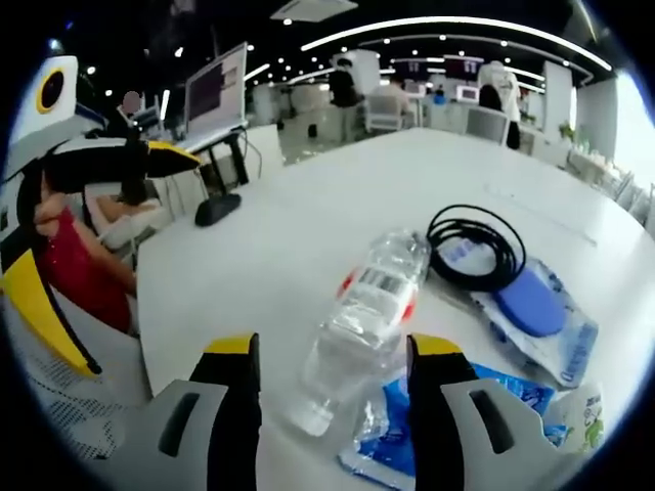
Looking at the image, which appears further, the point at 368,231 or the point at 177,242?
the point at 177,242

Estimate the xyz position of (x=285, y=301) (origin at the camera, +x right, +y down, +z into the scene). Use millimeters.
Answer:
(-44, 57, 197)

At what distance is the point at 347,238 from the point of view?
0.263 metres

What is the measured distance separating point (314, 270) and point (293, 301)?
1.72 inches

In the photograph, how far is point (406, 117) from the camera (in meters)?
2.682

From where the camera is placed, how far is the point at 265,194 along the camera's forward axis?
40.6 cm

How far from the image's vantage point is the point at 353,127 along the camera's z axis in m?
3.137

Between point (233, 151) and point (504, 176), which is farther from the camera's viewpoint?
point (233, 151)

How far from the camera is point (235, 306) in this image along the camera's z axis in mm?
195

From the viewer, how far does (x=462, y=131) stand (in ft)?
5.708

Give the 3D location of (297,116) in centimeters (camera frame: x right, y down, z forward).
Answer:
(-77.9, -282.1, 424.8)

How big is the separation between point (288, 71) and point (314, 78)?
2.217 feet

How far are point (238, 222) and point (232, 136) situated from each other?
0.286 metres

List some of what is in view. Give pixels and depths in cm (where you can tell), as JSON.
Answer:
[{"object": "monitor", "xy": [216, 97], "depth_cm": 45.8}, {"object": "clear bottle", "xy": [358, 323]}, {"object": "clear packet", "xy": [575, 353]}, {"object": "crumpled blue wrapper", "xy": [391, 437]}, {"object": "black mouse", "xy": [216, 210], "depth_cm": 34.0}, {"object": "small white carton", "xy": [578, 425]}]

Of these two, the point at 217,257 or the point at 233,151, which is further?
the point at 233,151

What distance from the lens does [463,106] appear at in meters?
1.571

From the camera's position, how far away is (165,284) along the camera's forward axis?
0.226 metres

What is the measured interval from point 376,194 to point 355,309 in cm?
26.2
